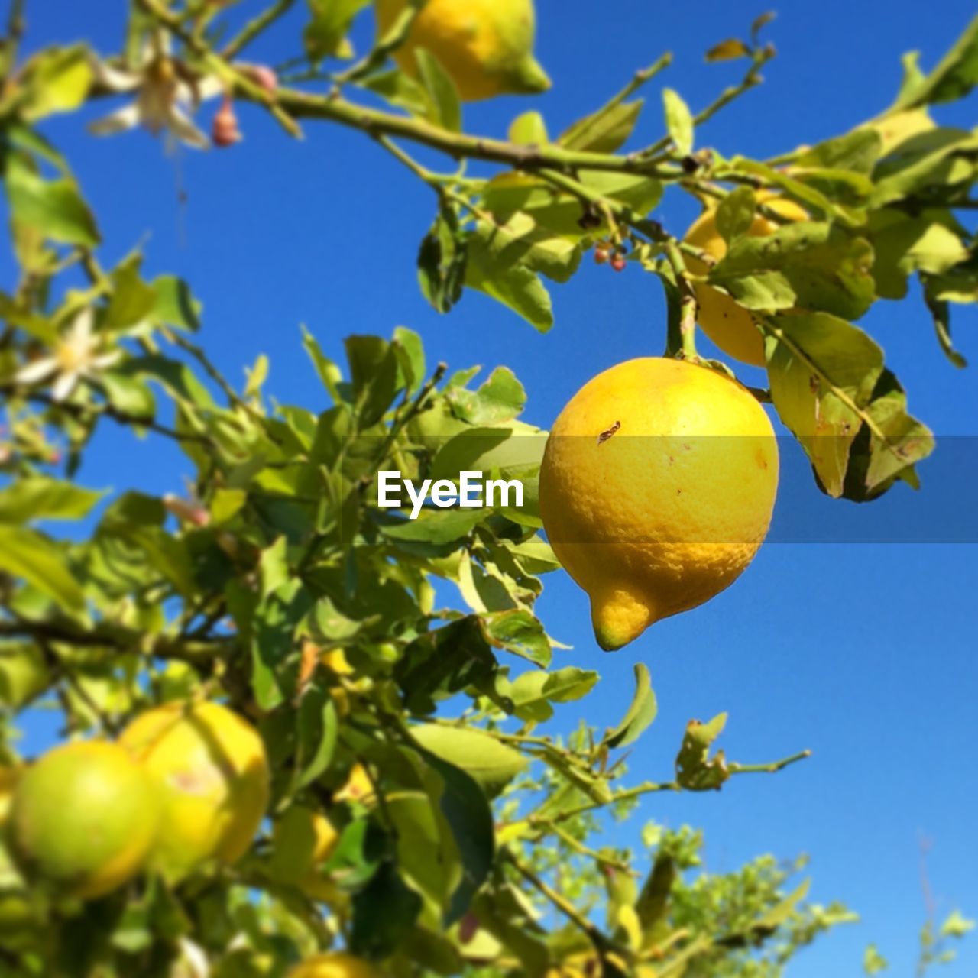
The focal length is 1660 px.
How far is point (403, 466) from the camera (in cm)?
55.8
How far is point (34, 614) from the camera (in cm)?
43.9
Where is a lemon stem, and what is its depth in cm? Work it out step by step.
Position in the image: (684, 301)
Edges: (674, 241), (694, 360)
Size in pixels = √((694 − 674)² + (360 − 241)²) = 121 px
Physical size ≈ 3.8 cm
Depth = focal length × physical size ÷ size in pixels = 1660 × 3.8 ÷ 121 = 52.1 cm
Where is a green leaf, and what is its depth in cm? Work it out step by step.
Position in the image: (840, 401)
Edges: (783, 315), (891, 481)
Size in pixels = √((891 − 783)² + (481 − 315)²) = 198 px
Physical size ≈ 5.7 cm
Depth = focal length × physical size ÷ size in pixels = 1660 × 5.7 ÷ 198 = 47.8 cm
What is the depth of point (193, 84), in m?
0.405
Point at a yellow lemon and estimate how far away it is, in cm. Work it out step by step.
Position in the image: (657, 490)
Edges: (610, 649), (694, 365)
Size in pixels = √((694 − 610)² + (649 − 365)²) = 296 px
Physical size ≈ 8.9 cm
Depth = focal length × physical size ÷ size in pixels = 1660 × 8.9 ÷ 296 = 49.9 cm
